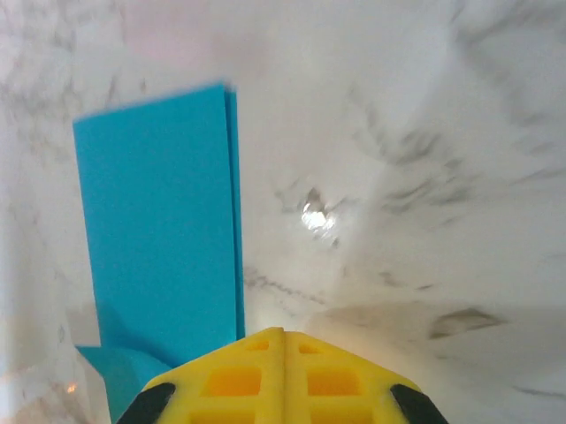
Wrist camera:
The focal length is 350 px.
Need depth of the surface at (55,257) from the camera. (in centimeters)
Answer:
That's 20.1 cm.
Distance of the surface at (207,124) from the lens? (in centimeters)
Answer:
11.1 cm, roughly.
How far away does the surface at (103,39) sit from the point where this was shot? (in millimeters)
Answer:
143 mm or so.
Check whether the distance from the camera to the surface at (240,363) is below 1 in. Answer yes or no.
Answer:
No
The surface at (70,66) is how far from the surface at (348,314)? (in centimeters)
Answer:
I get 16.9 cm.
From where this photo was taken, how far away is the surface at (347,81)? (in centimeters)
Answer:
I'd estimate 8.1 cm.
